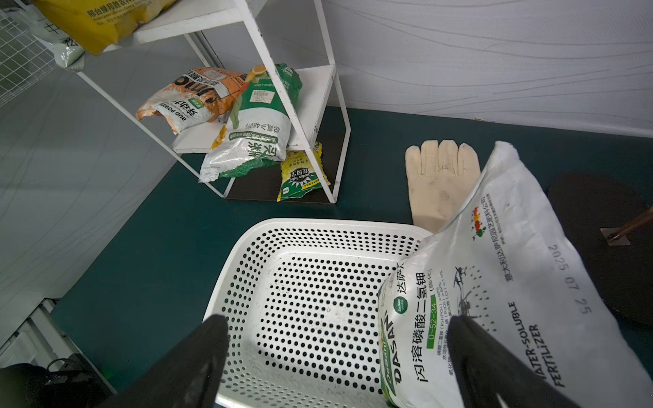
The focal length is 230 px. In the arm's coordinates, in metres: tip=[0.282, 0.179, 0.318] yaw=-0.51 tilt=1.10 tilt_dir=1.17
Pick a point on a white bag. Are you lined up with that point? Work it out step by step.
White bag: at (495, 264)
Where the gripper would land, going straight down: (377, 362)
Error right in the image ≈ 0.108 m
Error up in the image ≈ 0.051 m
Image right, in the arm's axes = (cos(yaw), sin(yaw)) = (cos(-0.51), sin(-0.51)) = (0.873, -0.488)
Image up, in the arm's axes = (-sin(yaw), cos(yaw)) = (0.488, 0.873)
Move = error right * image right + error up * image up = 0.108 * (0.873, -0.488) + 0.051 * (0.488, 0.873) = (0.119, -0.008) m
Goal = tip + move = (0.282, 0.179) + (0.119, -0.008) = (0.401, 0.171) m
Distance to move = sqrt(0.119^2 + (-0.008)^2) = 0.119 m
Lined up (within 0.02 m)? 0.119 >= 0.02, so no
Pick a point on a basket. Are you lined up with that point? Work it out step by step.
Basket: at (247, 254)
Where the gripper would land, going straight down: (377, 362)
Error right in the image ≈ -0.211 m
Error up in the image ≈ 0.150 m
Image right, in the arm's axes = (cos(yaw), sin(yaw)) = (cos(-0.51), sin(-0.51)) = (0.873, -0.488)
Image up, in the arm's axes = (-sin(yaw), cos(yaw)) = (0.488, 0.873)
Move = error right * image right + error up * image up = -0.211 * (0.873, -0.488) + 0.150 * (0.488, 0.873) = (-0.111, 0.234) m
Goal = tip + move = (0.282, 0.179) + (-0.111, 0.234) = (0.171, 0.413) m
Distance to move = sqrt((-0.111)^2 + 0.234^2) = 0.259 m
Lined up (within 0.02 m)? 0.259 >= 0.02, so no
